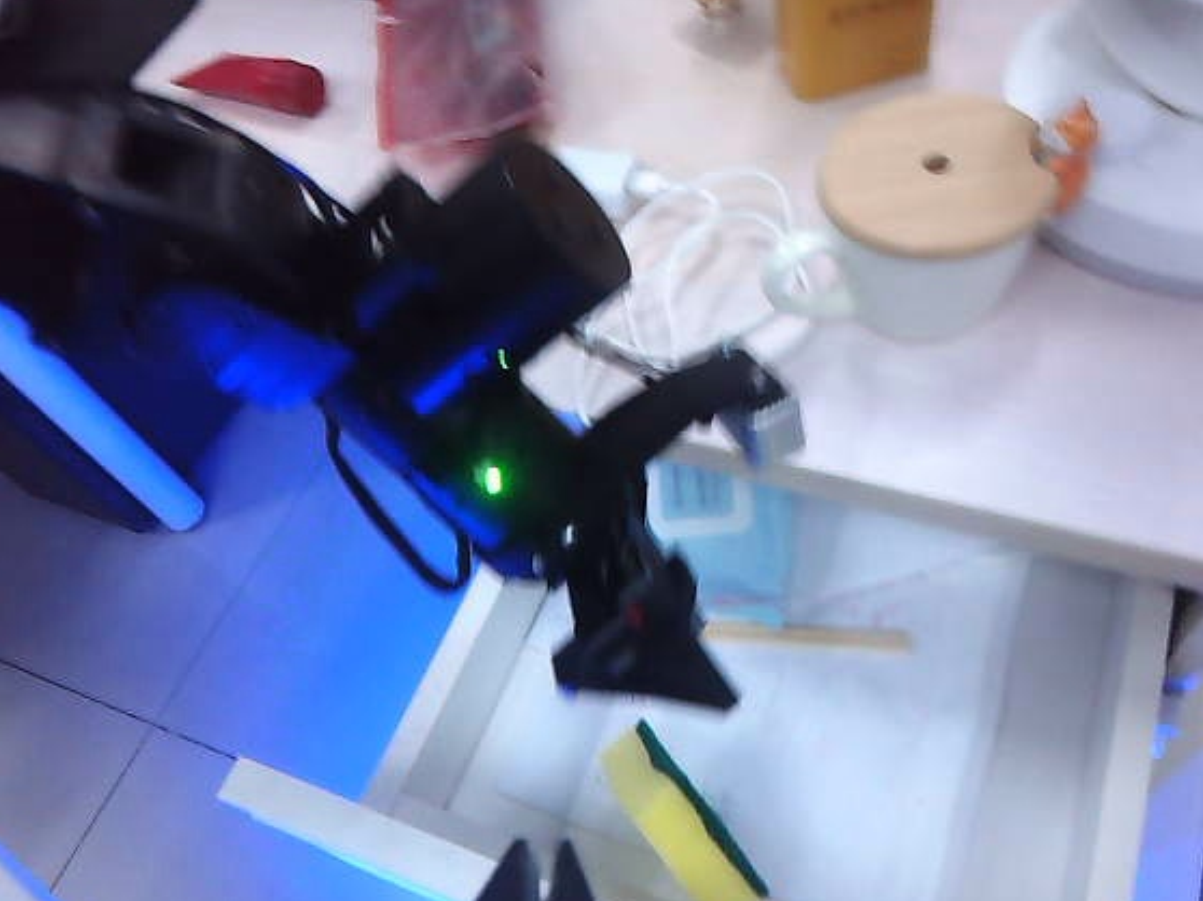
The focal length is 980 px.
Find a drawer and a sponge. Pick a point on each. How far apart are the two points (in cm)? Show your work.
Drawer: at (932, 800), depth ≈ 53.1 cm
Sponge: at (654, 789), depth ≈ 45.0 cm
Offset in the image plane ≈ 15.5 cm
Depth offset = 53.1 − 45.0 = 8.1 cm
Total distance = √(offset in the image plane² + depth offset²) = √(15.5² + 8.1²) = 17.5 cm
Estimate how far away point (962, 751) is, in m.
0.54
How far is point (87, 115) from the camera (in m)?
0.27
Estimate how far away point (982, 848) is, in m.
0.52
